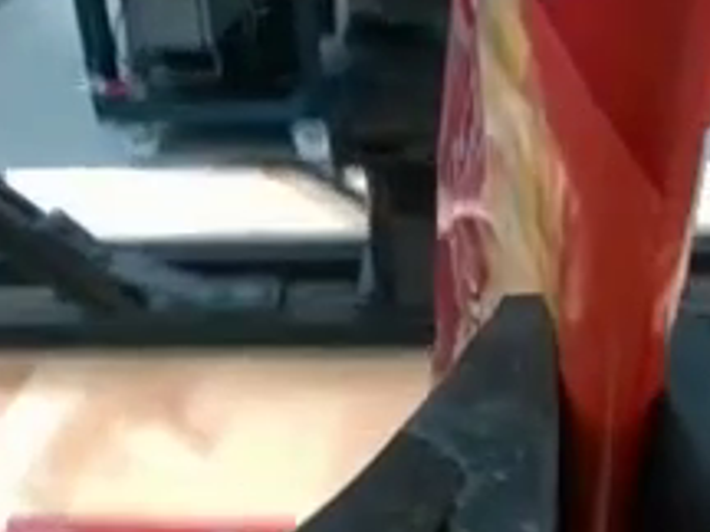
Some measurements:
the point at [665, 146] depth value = 0.081 m
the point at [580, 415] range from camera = 0.086 m
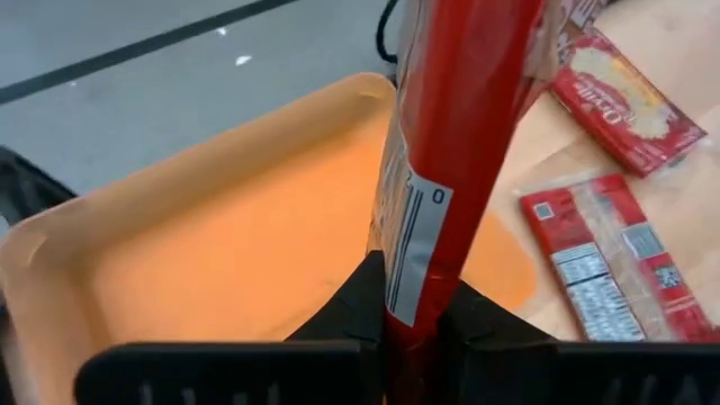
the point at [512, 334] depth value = 0.059 m
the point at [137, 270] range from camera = 0.254 m
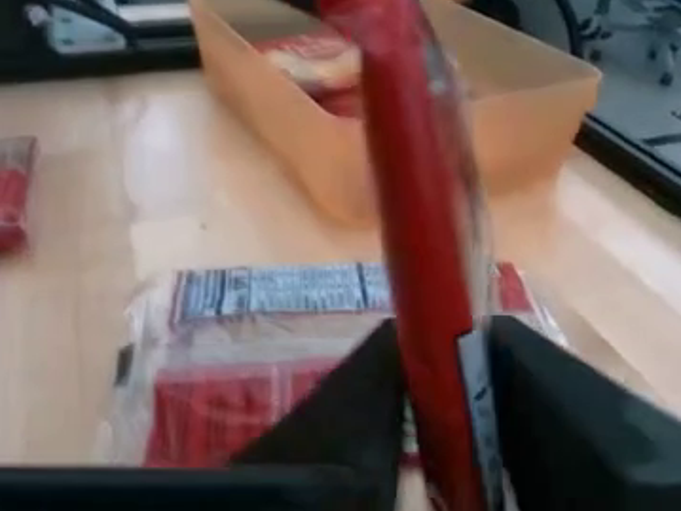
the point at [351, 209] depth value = 0.321 m
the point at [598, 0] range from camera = 3.253 m
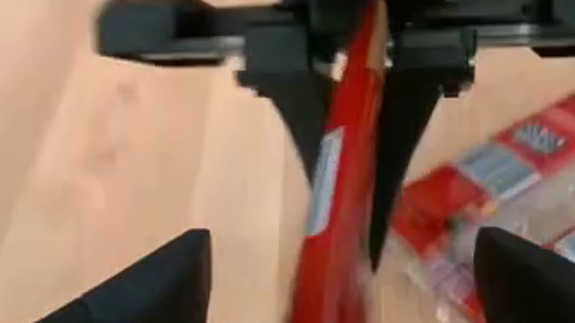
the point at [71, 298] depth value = 0.261 m
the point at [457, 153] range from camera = 0.297 m
